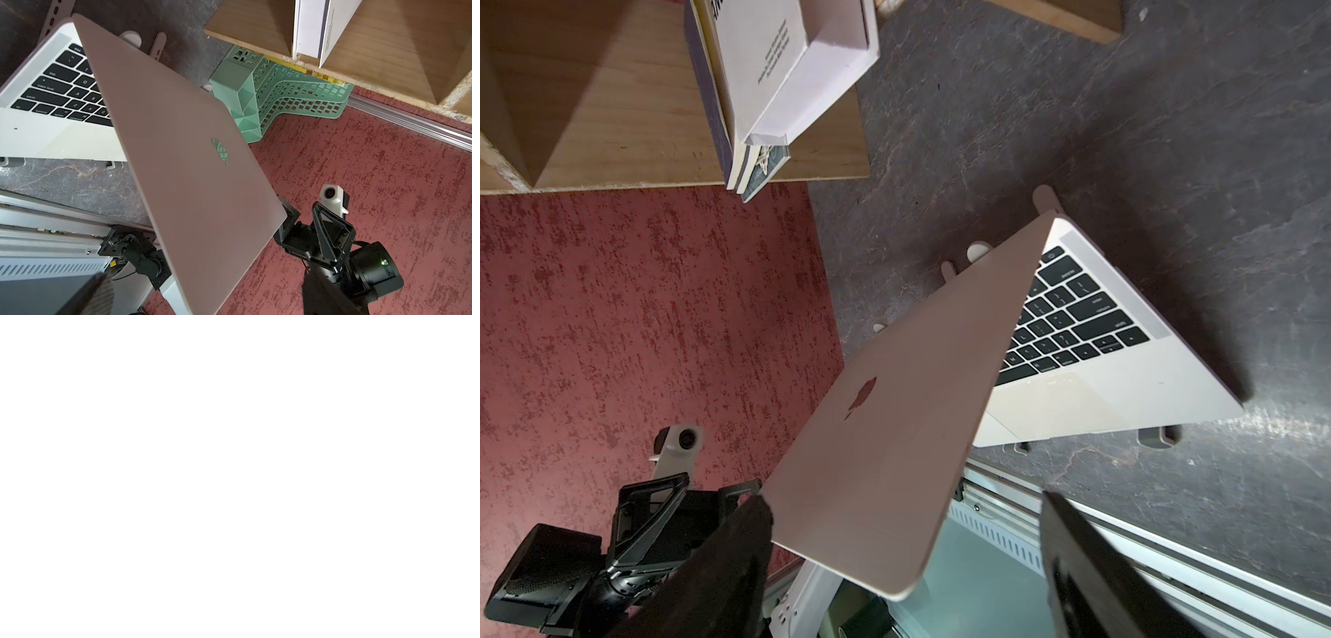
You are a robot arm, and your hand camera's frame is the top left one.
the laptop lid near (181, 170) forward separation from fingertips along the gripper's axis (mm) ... 96
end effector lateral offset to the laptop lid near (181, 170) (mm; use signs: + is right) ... -20
